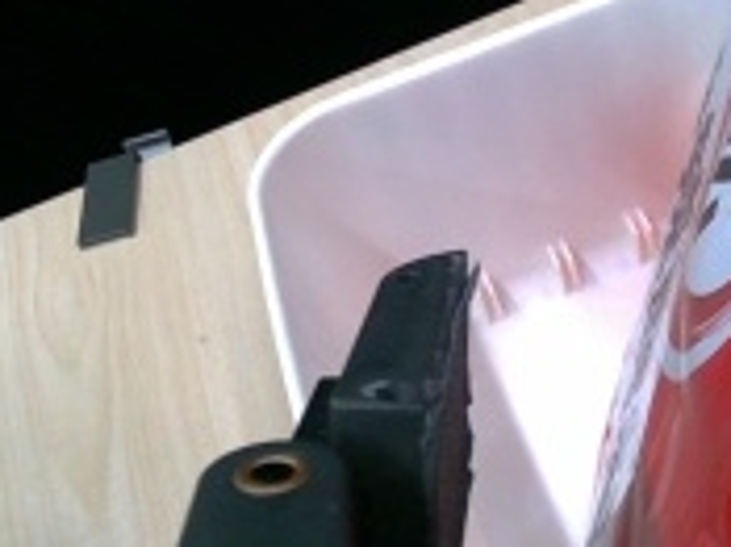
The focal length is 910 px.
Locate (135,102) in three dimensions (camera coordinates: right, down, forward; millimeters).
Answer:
(-263, -201, 1113)

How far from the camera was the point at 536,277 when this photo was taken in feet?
0.914

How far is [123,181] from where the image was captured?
37.7cm

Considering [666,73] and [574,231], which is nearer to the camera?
[666,73]

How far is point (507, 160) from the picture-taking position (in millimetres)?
241

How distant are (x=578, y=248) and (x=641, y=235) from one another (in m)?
0.020

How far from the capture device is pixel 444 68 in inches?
8.46

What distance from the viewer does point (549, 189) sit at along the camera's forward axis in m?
0.253

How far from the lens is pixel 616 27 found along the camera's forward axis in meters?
0.218

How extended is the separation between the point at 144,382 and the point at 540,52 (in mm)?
174

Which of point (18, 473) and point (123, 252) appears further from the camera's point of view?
point (123, 252)

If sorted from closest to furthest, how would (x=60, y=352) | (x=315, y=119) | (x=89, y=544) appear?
1. (x=315, y=119)
2. (x=89, y=544)
3. (x=60, y=352)

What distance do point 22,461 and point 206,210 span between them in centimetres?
10.6

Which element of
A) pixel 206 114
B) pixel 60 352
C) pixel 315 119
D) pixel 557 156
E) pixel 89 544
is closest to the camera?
pixel 315 119

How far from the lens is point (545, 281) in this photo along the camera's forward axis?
279 mm

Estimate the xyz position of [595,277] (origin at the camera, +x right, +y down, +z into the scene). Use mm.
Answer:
(72, 1, 278)

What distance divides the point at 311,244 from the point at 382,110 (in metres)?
0.037

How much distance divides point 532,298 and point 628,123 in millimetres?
66

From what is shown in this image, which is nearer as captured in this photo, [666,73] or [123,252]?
[666,73]

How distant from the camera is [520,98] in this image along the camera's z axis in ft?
0.743

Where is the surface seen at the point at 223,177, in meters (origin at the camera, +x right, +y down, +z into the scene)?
(-0.053, -0.037, 0.362)

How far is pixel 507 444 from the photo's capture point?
0.257 meters

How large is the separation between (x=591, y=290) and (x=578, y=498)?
0.224 ft
